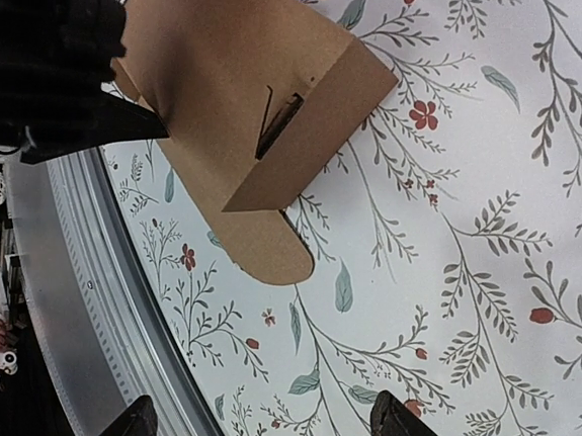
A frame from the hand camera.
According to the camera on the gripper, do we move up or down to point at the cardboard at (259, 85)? up
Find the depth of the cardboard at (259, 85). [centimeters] 12.8 cm
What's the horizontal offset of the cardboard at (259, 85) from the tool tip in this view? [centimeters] 0.1 cm to the left
